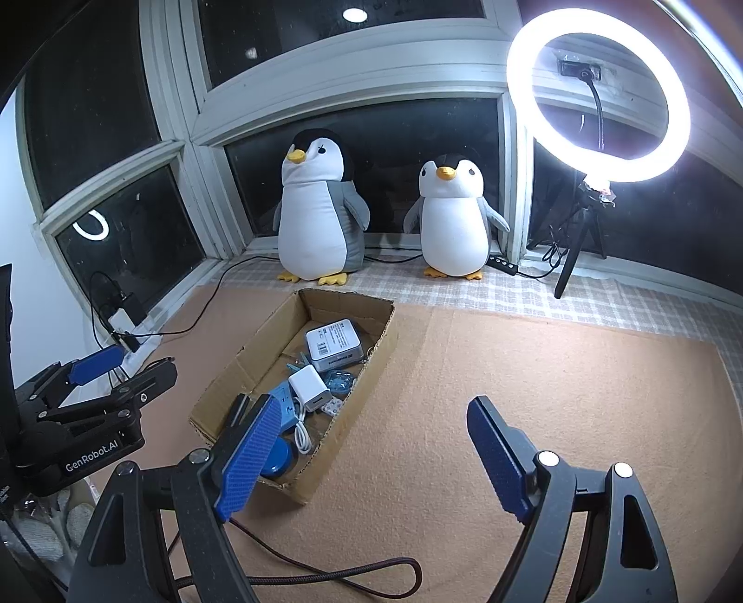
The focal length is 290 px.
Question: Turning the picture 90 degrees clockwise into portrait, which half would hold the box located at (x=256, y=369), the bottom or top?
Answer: top

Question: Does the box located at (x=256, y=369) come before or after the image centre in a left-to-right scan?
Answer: before

